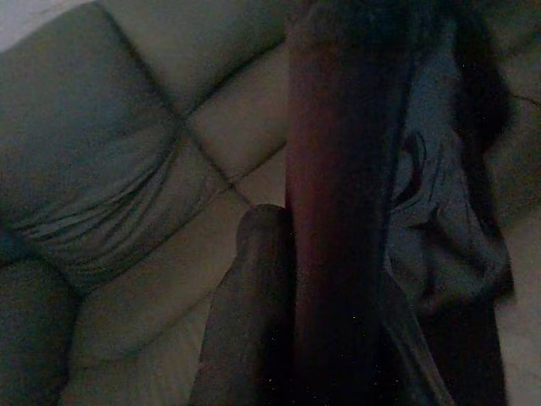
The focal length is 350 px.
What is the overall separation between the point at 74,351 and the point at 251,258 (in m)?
0.836

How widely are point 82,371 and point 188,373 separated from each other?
26.8 centimetres

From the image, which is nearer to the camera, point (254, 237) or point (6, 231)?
point (254, 237)

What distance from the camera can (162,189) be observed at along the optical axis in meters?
0.865

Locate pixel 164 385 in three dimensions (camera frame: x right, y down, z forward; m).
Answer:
(-0.179, 0.305, 0.565)

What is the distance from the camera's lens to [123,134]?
0.821m

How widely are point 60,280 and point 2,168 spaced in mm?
293

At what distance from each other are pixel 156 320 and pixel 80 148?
428 mm

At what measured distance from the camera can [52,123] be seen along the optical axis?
2.465 ft

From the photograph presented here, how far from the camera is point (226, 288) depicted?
0.067m

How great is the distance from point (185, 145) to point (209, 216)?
0.212m

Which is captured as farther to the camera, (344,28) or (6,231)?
(6,231)

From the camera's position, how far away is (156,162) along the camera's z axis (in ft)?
2.830

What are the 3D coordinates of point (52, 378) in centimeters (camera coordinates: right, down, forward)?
(-42.1, 33.9, 65.2)

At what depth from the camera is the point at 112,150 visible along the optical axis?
0.810 m

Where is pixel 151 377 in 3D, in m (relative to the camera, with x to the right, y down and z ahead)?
(-0.207, 0.302, 0.585)

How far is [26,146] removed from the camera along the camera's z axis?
74.2cm

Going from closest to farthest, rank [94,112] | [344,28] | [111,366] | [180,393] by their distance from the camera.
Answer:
1. [344,28]
2. [180,393]
3. [111,366]
4. [94,112]

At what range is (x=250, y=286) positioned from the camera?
0.062 meters

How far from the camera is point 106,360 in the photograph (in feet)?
2.208

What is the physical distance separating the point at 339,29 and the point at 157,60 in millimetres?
915

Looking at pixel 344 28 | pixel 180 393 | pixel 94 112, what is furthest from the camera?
pixel 94 112

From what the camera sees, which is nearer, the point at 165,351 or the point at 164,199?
the point at 165,351
